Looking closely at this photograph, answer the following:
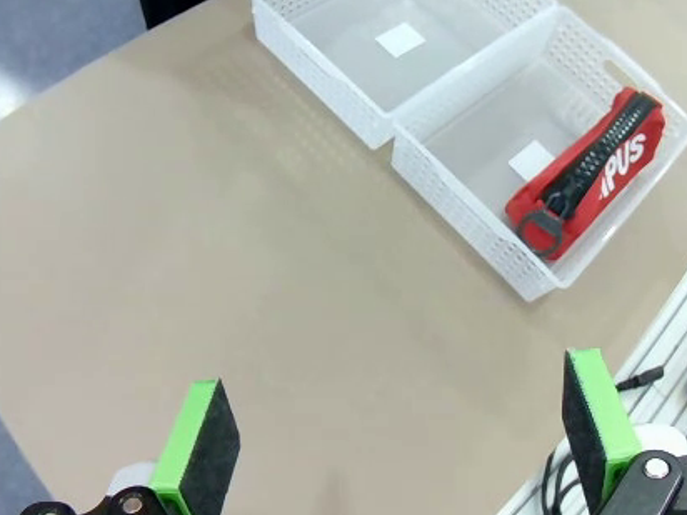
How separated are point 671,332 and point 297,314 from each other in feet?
1.675

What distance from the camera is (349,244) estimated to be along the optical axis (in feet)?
1.820

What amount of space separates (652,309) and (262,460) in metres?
0.411

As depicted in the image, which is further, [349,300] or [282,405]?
[349,300]

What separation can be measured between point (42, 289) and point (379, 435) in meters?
0.321

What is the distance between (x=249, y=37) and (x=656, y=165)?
469 mm

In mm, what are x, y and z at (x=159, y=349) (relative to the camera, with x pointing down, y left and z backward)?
(79, 155, -494)

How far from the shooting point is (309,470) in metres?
0.472

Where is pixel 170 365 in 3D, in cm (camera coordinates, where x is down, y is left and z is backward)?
(9.2, 14.4, -49.0)

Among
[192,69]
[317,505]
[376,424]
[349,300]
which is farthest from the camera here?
[192,69]

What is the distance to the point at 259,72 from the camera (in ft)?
2.026

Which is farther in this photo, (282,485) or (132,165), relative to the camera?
(132,165)

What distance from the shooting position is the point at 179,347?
49.7 centimetres

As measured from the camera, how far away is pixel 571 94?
2.184 ft

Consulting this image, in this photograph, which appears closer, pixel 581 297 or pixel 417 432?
pixel 417 432

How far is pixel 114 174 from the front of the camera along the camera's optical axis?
550 millimetres

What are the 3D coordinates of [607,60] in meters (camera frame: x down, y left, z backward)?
(-0.221, -0.303, -0.621)

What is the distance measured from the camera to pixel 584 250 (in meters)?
0.523

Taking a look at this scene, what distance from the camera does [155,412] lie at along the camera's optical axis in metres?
0.473

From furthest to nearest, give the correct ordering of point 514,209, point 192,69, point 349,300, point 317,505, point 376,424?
point 192,69 → point 514,209 → point 349,300 → point 376,424 → point 317,505

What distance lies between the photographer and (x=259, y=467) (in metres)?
0.467

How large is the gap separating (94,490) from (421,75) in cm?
52.8

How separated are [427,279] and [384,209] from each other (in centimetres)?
7.9
